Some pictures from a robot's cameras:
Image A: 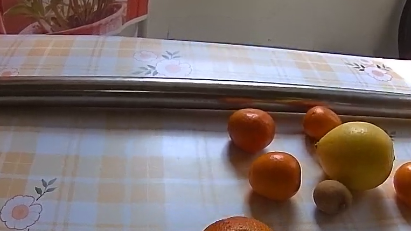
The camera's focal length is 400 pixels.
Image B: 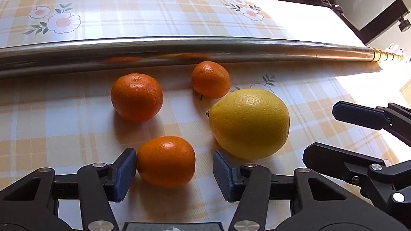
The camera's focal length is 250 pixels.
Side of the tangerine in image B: left.
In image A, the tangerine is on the right.
